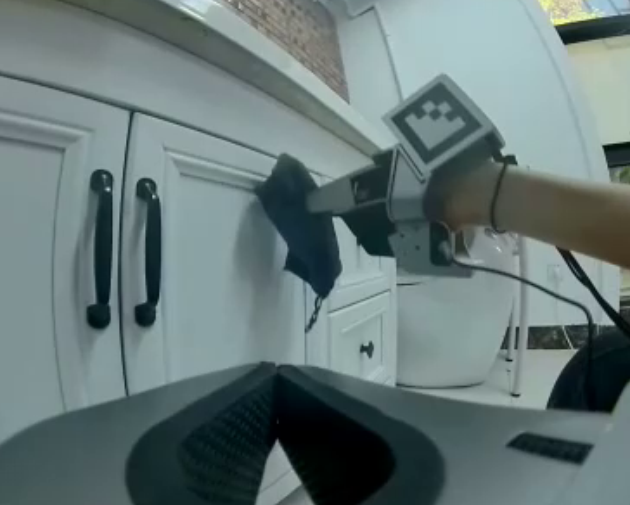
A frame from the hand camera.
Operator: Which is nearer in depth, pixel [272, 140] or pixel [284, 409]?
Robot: Pixel [284, 409]
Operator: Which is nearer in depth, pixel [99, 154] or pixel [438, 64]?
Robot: Pixel [99, 154]
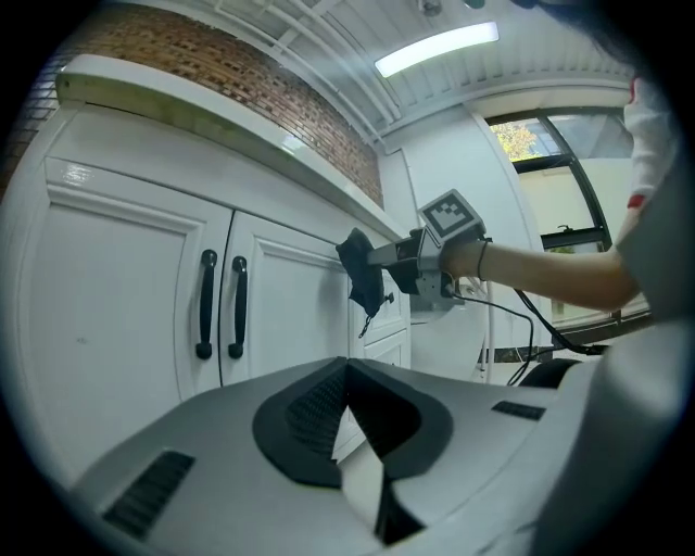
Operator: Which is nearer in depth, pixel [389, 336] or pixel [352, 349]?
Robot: Pixel [352, 349]
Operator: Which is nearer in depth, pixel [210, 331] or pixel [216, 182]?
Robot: Pixel [210, 331]
